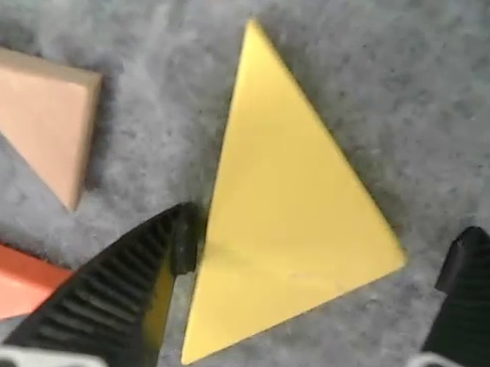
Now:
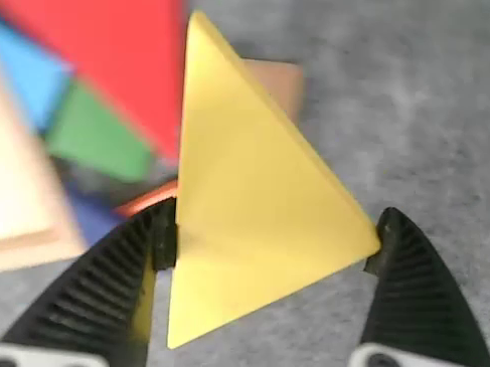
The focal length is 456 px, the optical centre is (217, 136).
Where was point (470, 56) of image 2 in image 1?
[377, 121]
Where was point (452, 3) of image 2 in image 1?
[361, 32]
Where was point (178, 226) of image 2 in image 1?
moved
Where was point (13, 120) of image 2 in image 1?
out of view
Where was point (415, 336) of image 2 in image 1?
on the gripper
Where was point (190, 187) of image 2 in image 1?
moved
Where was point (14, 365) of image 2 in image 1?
on the gripper
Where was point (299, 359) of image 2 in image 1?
out of view
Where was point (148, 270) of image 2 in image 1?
on the gripper
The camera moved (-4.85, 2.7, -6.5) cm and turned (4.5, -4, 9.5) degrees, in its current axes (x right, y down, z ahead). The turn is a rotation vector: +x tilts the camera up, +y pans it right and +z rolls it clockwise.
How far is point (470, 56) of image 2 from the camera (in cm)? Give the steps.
In image 1: (377, 121)
Lens distortion: small
With the camera's turn undone = (377, 121) rotated by (-4.5, 4, -9.5) degrees = (411, 127)
Shift in y = 127 - 56 = 71 px
Pixels from centre = 127 - 136 = -9 px
Depth = (focal length × move down - pixels from centre × move ahead) / shift = (456 × 2.7 - (-9) × (-6.5)) / 71 = (1231.2 - 58.5) / 71 = 1172.7 / 71 = 16.5 cm
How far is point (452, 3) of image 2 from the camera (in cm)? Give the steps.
In image 1: (361, 32)
Lens distortion: small
With the camera's turn undone = (361, 32) rotated by (-4.5, 4, -9.5) degrees = (377, 42)
Shift in x = 377 - 452 = -75 px
Pixels from centre = 377 - 217 = 160 px
Depth = (focal length × move right - pixels from centre × move ahead) / shift = (456 × (-4.85) - 160 × (-6.5)) / (-75) = (-2211.6 - (-1040)) / (-75) = -1171.6 / (-75) = 15.6 cm
